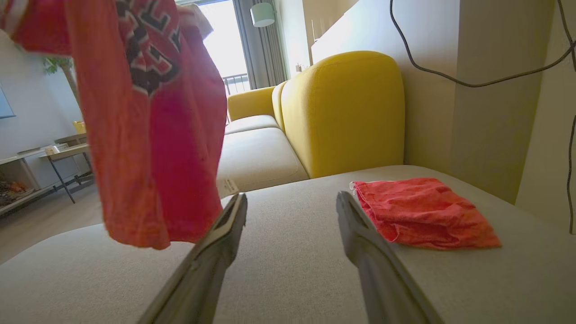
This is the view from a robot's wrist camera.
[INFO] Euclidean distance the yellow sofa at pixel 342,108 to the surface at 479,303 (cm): 56.2
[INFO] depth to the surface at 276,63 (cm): 352.5
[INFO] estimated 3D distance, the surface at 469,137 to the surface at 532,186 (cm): 22.6
